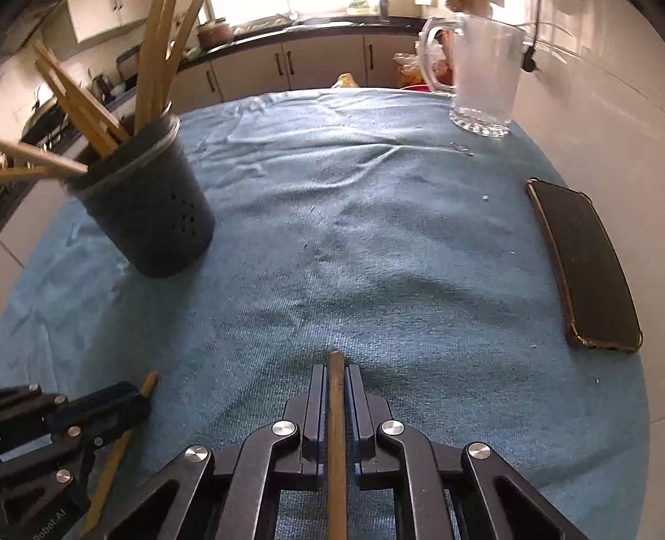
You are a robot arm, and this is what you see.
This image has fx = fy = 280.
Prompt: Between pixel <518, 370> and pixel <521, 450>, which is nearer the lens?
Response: Pixel <521, 450>.

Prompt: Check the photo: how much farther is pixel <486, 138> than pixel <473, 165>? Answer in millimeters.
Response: 37 mm.

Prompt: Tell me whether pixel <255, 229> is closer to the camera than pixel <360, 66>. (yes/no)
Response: Yes.

